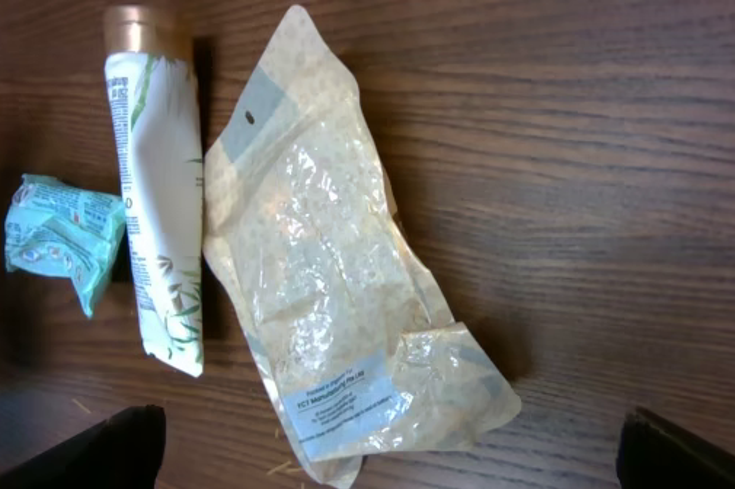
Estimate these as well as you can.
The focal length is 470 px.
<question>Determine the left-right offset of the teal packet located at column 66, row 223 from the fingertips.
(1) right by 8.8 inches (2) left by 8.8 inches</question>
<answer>2</answer>
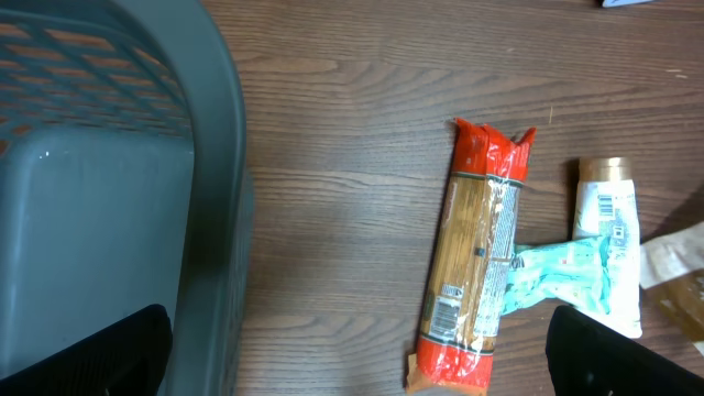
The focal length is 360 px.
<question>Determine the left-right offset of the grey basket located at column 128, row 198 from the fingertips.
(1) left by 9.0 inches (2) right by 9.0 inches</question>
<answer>1</answer>
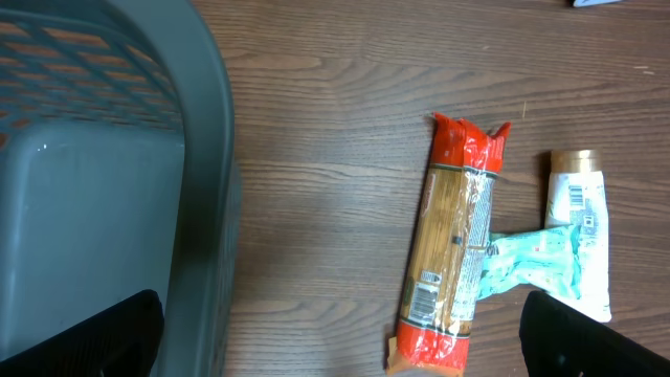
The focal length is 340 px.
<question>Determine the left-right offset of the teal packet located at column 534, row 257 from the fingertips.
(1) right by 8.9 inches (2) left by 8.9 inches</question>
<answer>1</answer>
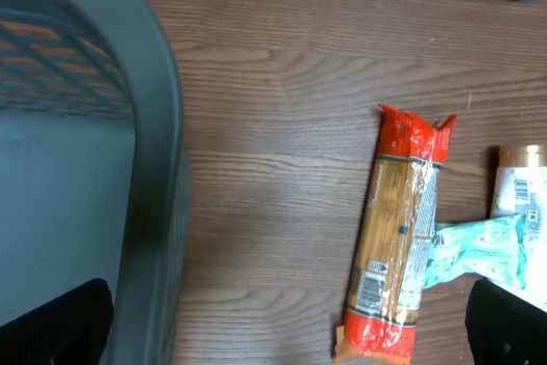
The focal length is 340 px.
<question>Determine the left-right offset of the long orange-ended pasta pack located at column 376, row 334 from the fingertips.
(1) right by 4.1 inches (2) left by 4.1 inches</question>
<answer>1</answer>
